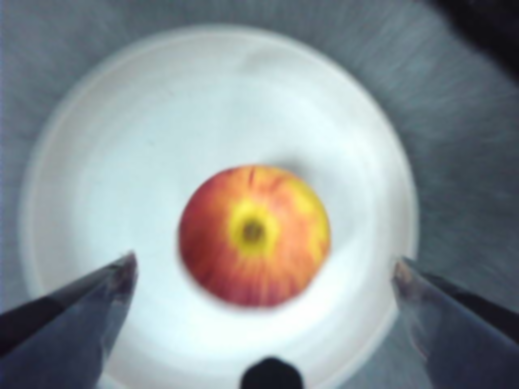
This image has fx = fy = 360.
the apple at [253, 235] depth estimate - 0.15 m
